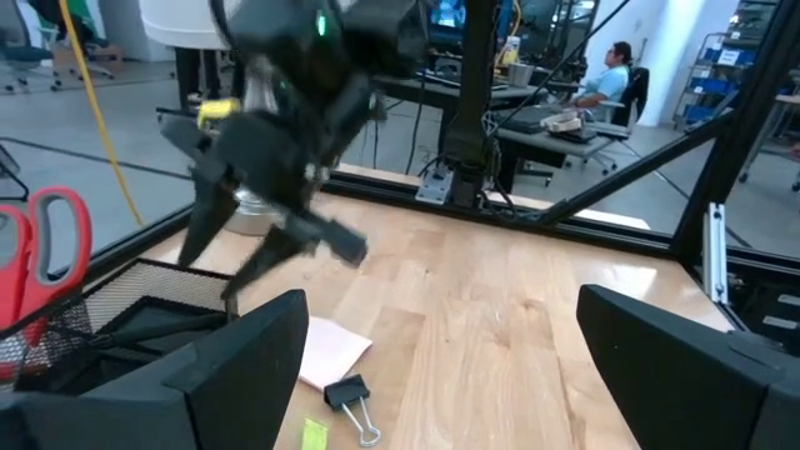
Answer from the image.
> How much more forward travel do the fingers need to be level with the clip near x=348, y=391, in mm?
The clip near x=348, y=391 is 163 millimetres ahead.
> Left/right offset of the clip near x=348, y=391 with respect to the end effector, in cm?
Around 5.5 centimetres to the left.
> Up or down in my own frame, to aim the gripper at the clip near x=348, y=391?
You'd move down.
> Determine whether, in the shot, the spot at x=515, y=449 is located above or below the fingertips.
In the shot, the spot at x=515, y=449 is below the fingertips.
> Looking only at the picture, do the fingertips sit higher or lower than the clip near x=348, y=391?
In the picture, the fingertips appear higher than the clip near x=348, y=391.
